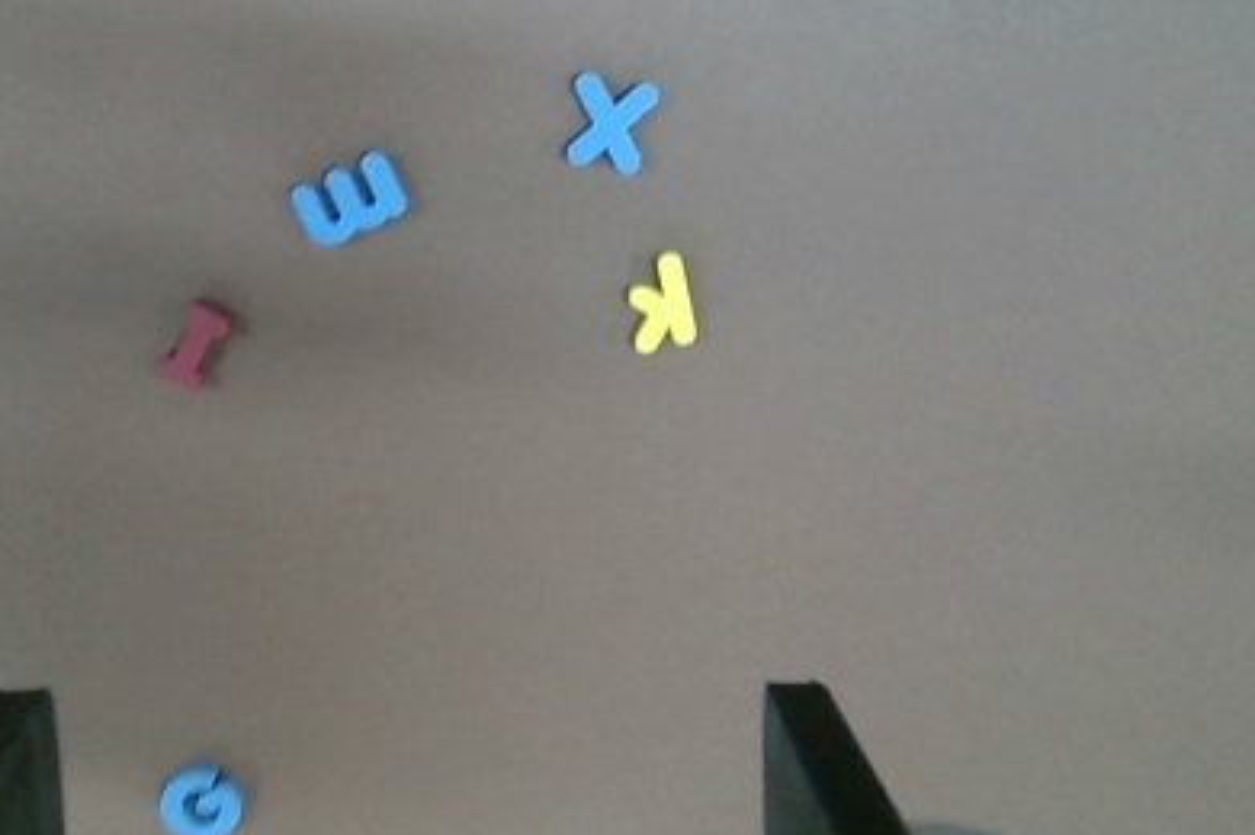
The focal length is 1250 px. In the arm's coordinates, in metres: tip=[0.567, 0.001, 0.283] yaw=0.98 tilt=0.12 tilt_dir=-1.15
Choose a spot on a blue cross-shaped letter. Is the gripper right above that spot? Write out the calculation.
Blue cross-shaped letter: at (611, 114)
Going straight down, the gripper lands at: (509, 247)
Gap right in the picture ~ 0.035 m
Gap up in the picture ~ 0.048 m
Picture right, in the arm's axes = (cos(yaw), sin(yaw)) = (cos(0.98), sin(0.98)) = (0.557, 0.830)
Picture up, in the arm's axes = (-sin(yaw), cos(yaw)) = (-0.830, 0.557)
Move = gap right * picture right + gap up * picture up = 0.035 * (0.557, 0.830) + 0.048 * (-0.830, 0.557) = (-0.020, 0.056) m
Target = tip + move = (0.567, 0.001) + (-0.020, 0.056) = (0.547, 0.057) m
Length of the move = sqrt((-0.020)**2 + 0.056**2) = 0.059 m
Lined up (within 0.02 m)? 0.059 >= 0.02, so no
